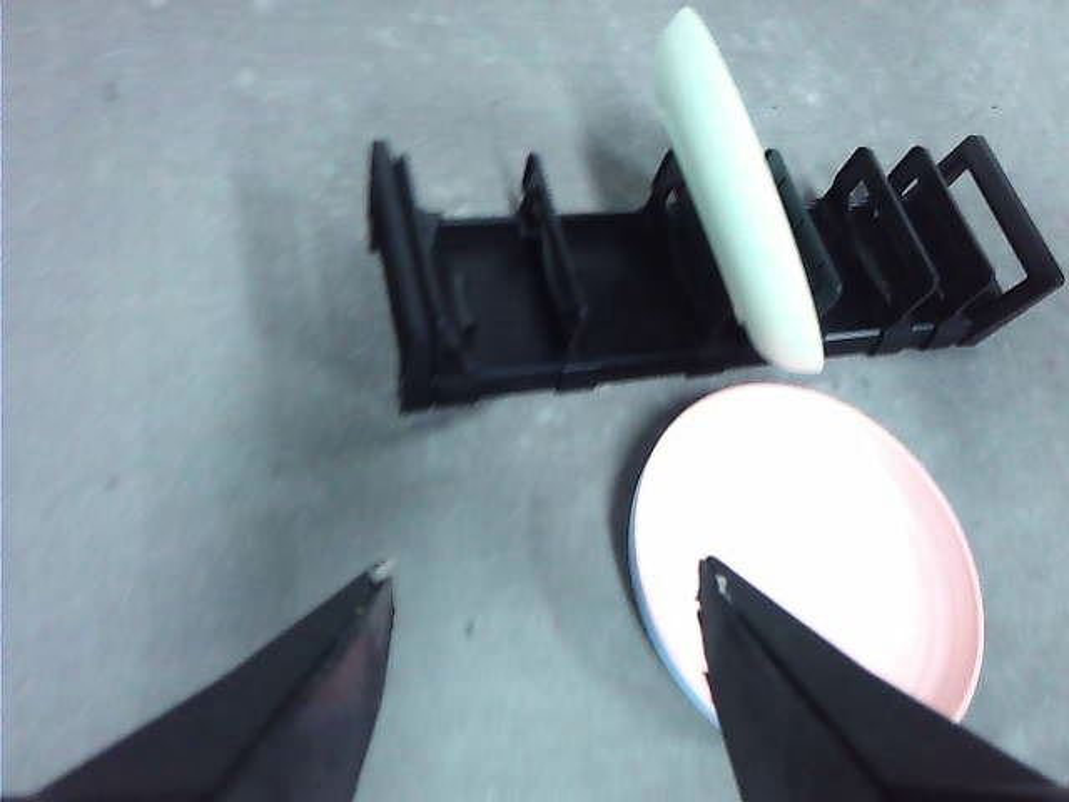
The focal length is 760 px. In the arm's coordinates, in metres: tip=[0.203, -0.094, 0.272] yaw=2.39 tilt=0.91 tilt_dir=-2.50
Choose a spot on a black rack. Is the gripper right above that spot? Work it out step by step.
Black rack: pixel (531, 299)
Where the gripper would land: (423, 753)
Gap right in the picture ≈ 0.043 m
Gap up in the picture ≈ 0.245 m
Picture right, in the arm's axes = (cos(yaw), sin(yaw)) = (cos(2.39), sin(2.39)) = (-0.731, 0.683)
Picture up, in the arm's axes = (-sin(yaw), cos(yaw)) = (-0.683, -0.731)
Move = gap right × picture right + gap up × picture up = 0.043 × (-0.731, 0.683) + 0.245 × (-0.683, -0.731) = (-0.199, -0.150) m
New position = tip + move = (0.203, -0.094) + (-0.199, -0.150) = (0.004, -0.244) m
Length of the move = √((-0.199)² + (-0.150)²) = 0.249 m
Lined up (within 0.02 m)? 0.249 ≥ 0.02, so no
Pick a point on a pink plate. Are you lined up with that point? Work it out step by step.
Pink plate: pixel (774, 480)
Where the gripper would land: (423, 753)
Gap right in the picture ≈ 0.191 m
Gap up in the picture ≈ 0.147 m
Picture right, in the arm's axes = (cos(yaw), sin(yaw)) = (cos(2.39), sin(2.39)) = (-0.731, 0.683)
Picture up, in the arm's axes = (-sin(yaw), cos(yaw)) = (-0.683, -0.731)
Move = gap right × picture right + gap up × picture up = 0.191 × (-0.731, 0.683) + 0.147 × (-0.683, -0.731) = (-0.240, 0.023) m
New position = tip + move = (0.203, -0.094) + (-0.240, 0.023) = (-0.037, -0.071) m
Length of the move = √((-0.240)² + 0.023²) = 0.241 m
Lined up (within 0.02 m)? 0.241 ≥ 0.02, so no
